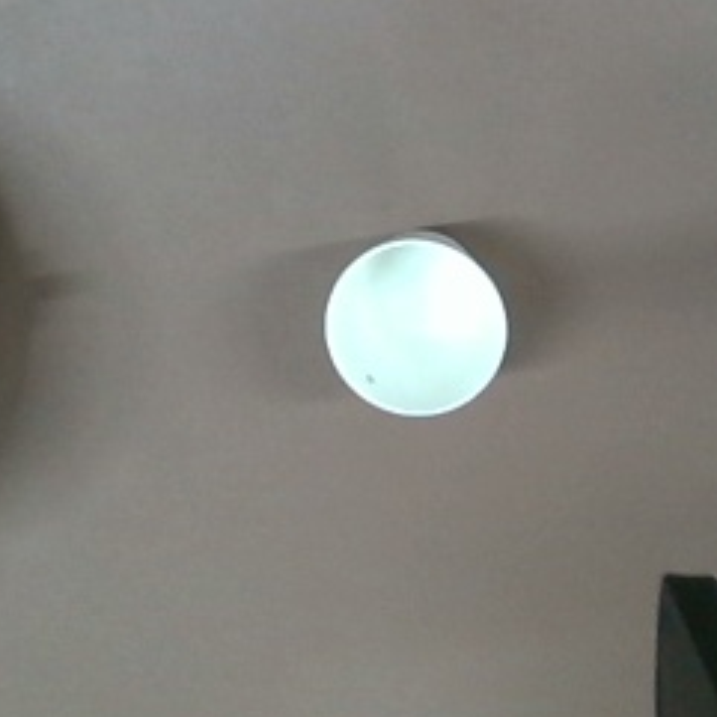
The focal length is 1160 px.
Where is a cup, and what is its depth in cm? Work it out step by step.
Position in the image: (418, 313)
Opposite edges: (352, 263), (480, 391)
Apparent size = sqrt((480 - 352)**2 + (391 - 263)**2) = 181 px
Physical size ~ 8.0 cm
Depth = focal length * physical size / apparent size = 1160 * 8.0 / 181 = 51.3 cm
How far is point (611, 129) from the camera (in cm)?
55.7
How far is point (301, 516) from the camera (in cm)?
59.4
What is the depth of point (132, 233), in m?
0.577
